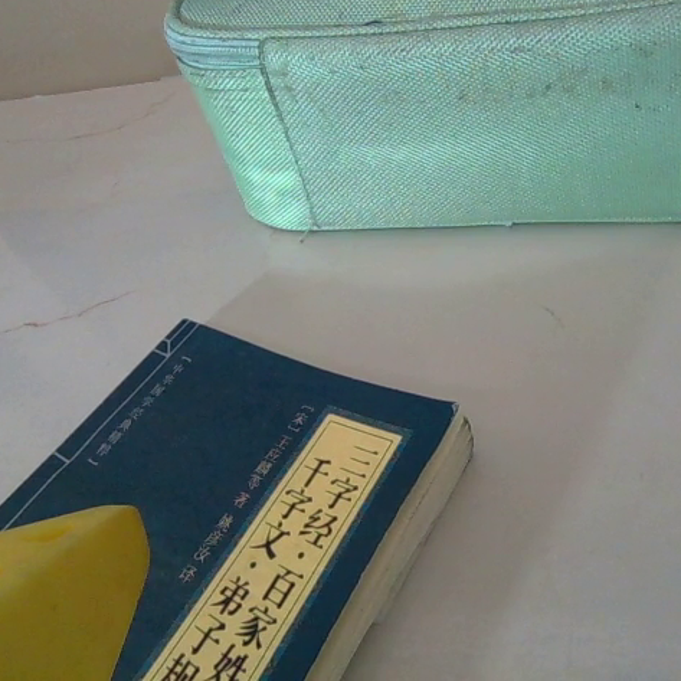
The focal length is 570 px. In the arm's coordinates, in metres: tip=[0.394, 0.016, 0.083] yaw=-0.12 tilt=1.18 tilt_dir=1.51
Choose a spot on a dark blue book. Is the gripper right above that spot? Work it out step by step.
Dark blue book: pixel (235, 524)
Where the gripper would land: (459, 637)
Offset right in the picture: about -0.062 m
Offset up in the picture: about 0.027 m
Picture right, in the arm's axes = (cos(yaw), sin(yaw)) = (cos(-0.12), sin(-0.12)) = (0.993, -0.120)
Picture up, in the arm's axes = (-sin(yaw), cos(yaw)) = (0.120, 0.993)
Move = offset right * picture right + offset up * picture up = -0.062 * (0.993, -0.120) + 0.027 * (0.120, 0.993) = (-0.058, 0.034) m
New position = tip + move = (0.394, 0.016) + (-0.058, 0.034) = (0.336, 0.050) m
Length of the move = sqrt((-0.058)^2 + 0.034^2) = 0.067 m
Lined up (within 0.02 m)? 0.067 >= 0.02, so no
